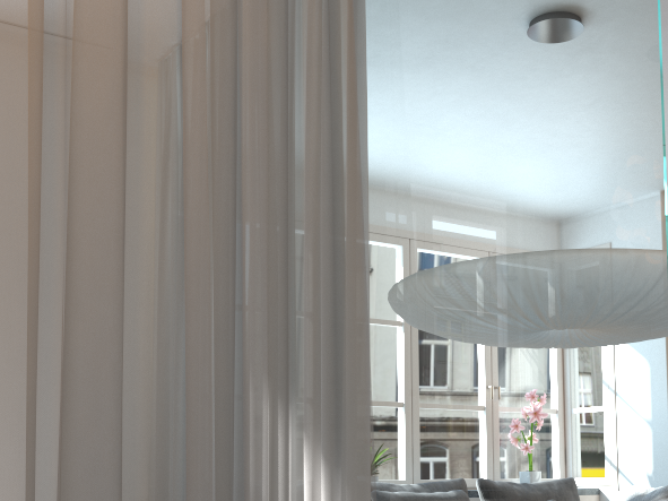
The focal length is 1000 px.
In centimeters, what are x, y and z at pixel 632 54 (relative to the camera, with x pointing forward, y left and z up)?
(240, -70, 46)

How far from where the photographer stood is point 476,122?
2878 mm

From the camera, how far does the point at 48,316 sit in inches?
60.0

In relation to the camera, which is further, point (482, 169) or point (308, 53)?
point (482, 169)

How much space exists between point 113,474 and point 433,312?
64.2 inches

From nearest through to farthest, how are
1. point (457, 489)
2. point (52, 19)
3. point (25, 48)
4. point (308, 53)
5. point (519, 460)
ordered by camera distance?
point (25, 48) → point (52, 19) → point (308, 53) → point (519, 460) → point (457, 489)

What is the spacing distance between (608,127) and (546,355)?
58 cm

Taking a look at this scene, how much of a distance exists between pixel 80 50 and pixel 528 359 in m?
1.45

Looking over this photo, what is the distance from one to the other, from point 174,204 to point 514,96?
54.7 inches

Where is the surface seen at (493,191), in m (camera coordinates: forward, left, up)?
(2.77, -0.44, 0.16)

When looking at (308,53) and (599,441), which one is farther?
(599,441)

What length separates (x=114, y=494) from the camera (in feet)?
4.67

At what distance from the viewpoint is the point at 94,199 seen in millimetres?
1506

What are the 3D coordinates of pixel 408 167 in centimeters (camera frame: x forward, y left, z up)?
(314, -23, 25)

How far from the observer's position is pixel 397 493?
117 inches

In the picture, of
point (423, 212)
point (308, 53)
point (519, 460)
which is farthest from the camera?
point (423, 212)

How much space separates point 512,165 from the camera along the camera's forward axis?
272 centimetres

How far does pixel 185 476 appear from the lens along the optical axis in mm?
1558

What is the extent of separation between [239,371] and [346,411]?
0.66 ft

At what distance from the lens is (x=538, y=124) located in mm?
2652

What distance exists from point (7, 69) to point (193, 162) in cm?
29

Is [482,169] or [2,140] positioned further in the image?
[482,169]

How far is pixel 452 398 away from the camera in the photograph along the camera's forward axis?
281 cm
